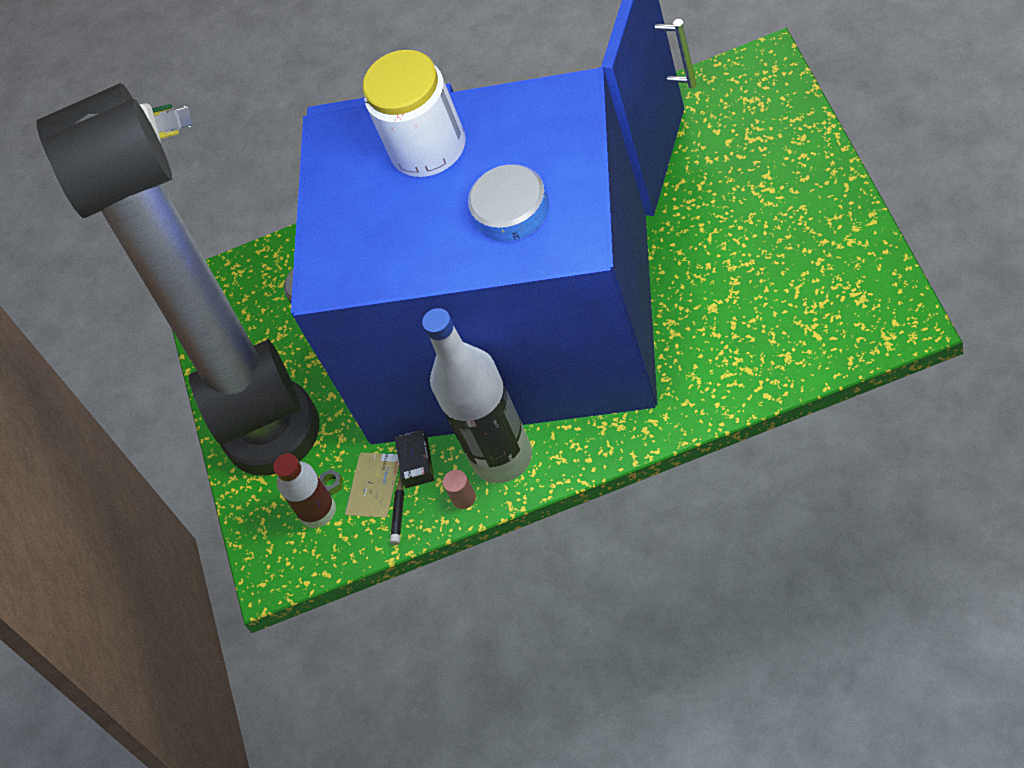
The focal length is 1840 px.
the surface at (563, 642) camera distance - 9.2ft
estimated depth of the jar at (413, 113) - 6.5ft
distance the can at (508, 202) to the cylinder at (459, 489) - 1.2ft
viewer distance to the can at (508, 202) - 6.5ft
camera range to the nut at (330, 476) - 7.4ft
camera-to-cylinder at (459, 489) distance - 7.1ft
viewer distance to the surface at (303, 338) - 7.8ft
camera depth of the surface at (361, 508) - 7.3ft
